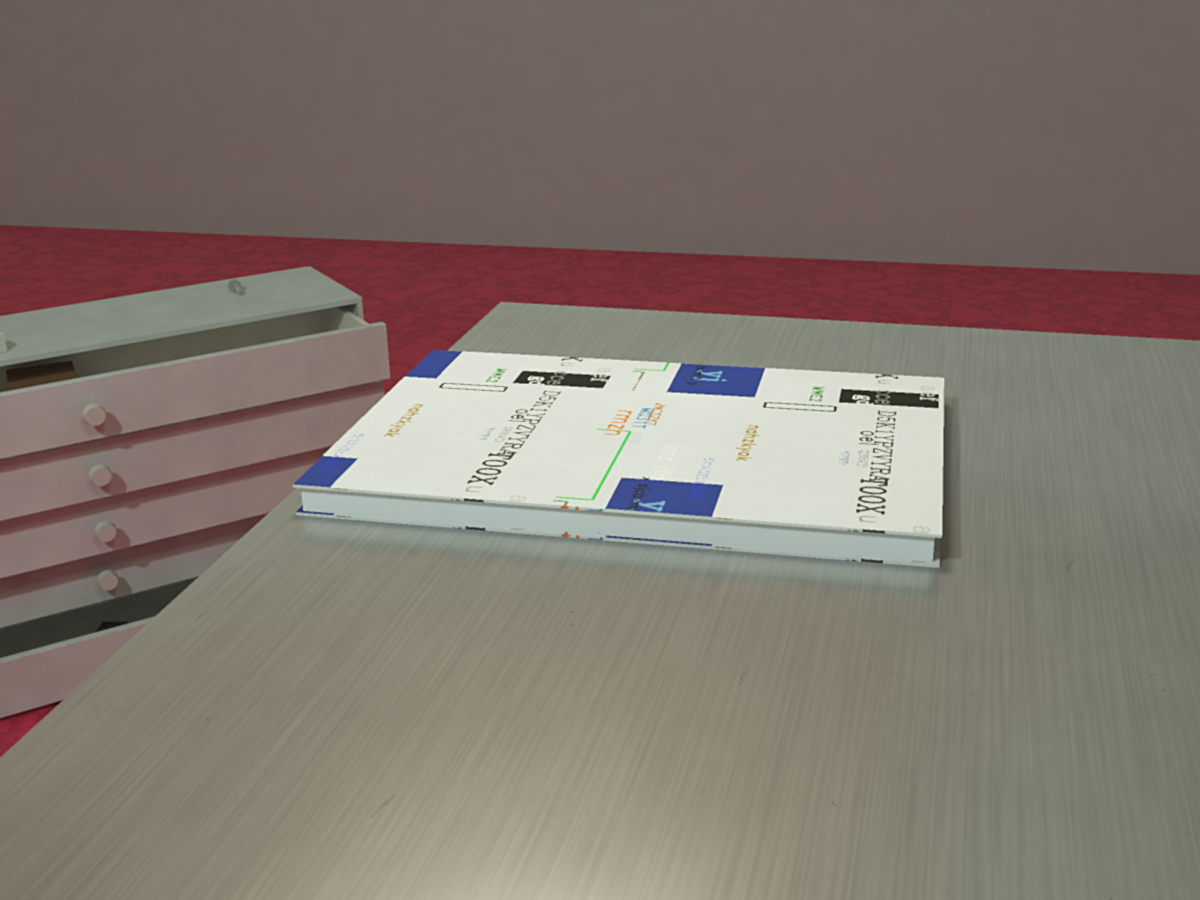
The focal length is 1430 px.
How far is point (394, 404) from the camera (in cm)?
52.3
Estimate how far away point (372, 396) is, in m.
1.999
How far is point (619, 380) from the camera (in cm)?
54.3
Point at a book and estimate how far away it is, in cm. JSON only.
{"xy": [649, 456], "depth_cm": 47.3}
